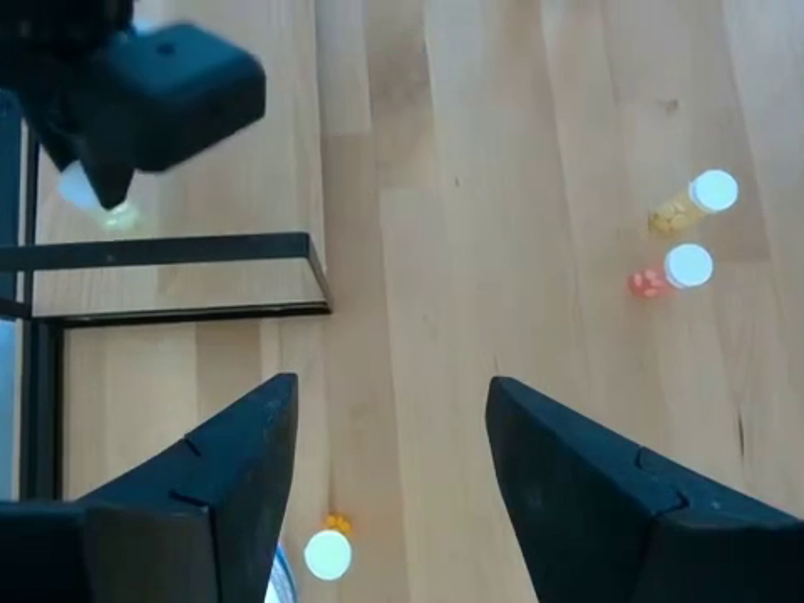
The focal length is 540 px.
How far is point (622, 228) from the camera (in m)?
0.408
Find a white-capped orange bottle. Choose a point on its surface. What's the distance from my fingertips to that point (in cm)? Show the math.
Where the fingertips would meet: pixel (395, 400), depth ≈ 11.0 cm
White-capped orange bottle: pixel (329, 550), depth ≈ 32.2 cm
Forward = object depth - fingertip depth = 32.2 - 11.0 = 21.2 cm
Right of the fingertips ≈ -2.0 cm
Down from the fingertips ≈ 12.7 cm
Distance = √(forward² + right² + down²) = √(21.2² + (-2.0)² + 12.7²) = 24.8 cm
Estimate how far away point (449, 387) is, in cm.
39.2
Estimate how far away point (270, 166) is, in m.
0.377
